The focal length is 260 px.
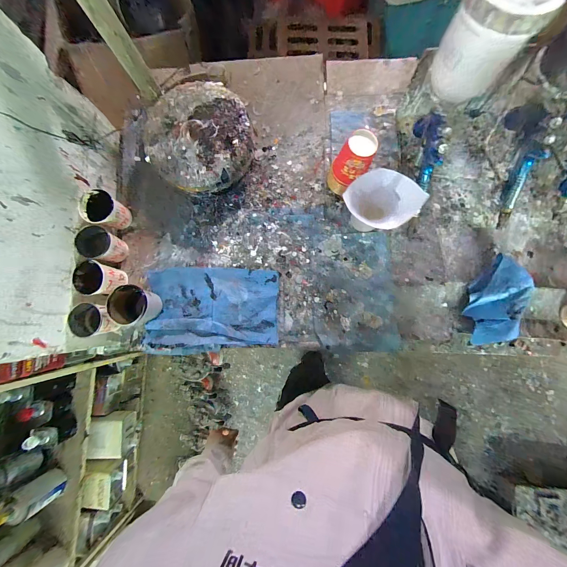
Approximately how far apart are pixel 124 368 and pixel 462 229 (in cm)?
120.8

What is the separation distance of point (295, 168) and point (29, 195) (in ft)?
1.512

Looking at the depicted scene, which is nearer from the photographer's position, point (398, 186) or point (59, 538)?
point (398, 186)

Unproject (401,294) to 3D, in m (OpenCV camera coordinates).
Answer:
(0.239, 0.022, 0.535)

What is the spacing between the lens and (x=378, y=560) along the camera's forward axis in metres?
0.181

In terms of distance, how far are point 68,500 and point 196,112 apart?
1.102 meters

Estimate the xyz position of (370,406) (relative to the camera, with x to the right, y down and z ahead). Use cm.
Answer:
(14.6, 20.6, 44.3)

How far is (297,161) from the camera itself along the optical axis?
589 millimetres

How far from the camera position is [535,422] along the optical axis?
49.36 inches

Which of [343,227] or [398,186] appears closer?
[398,186]

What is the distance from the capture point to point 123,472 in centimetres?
94.4

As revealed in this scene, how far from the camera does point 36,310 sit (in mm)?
410

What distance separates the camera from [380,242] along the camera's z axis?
55.7cm

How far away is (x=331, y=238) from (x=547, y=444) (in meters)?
1.540

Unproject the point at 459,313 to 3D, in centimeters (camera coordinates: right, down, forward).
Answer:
(34.8, 5.9, 52.3)

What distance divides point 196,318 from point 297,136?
18.14 inches

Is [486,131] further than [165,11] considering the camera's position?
No

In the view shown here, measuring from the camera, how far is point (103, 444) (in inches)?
34.16

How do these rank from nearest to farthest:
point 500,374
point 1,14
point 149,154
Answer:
point 1,14 → point 149,154 → point 500,374

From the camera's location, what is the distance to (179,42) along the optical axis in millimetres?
735

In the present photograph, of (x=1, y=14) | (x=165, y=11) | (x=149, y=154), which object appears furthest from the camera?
(x=165, y=11)

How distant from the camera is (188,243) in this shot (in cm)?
57.9

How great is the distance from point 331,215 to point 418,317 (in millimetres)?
274
